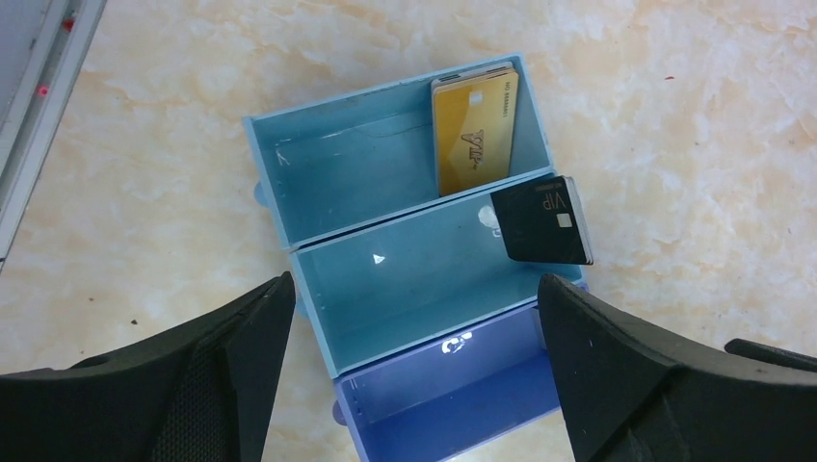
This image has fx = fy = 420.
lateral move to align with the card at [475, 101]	Right 1.4 inches
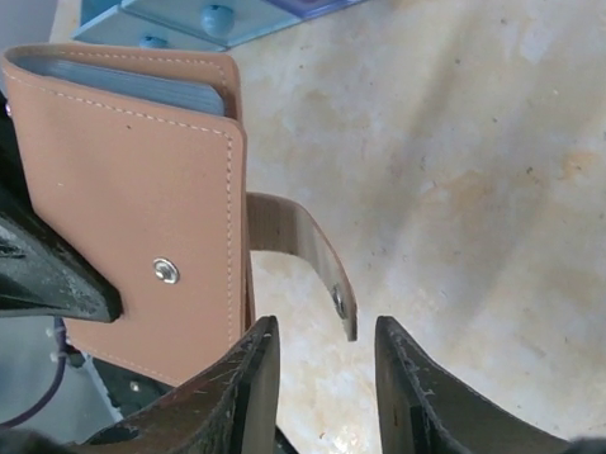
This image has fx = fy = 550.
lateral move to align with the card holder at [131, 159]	Left 2.1 inches
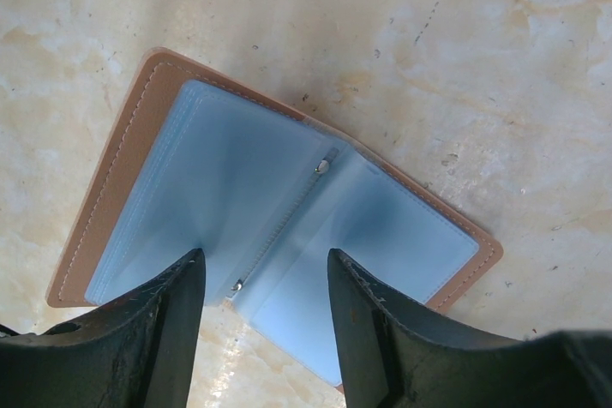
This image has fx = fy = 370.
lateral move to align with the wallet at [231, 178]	Left 0.4 inches
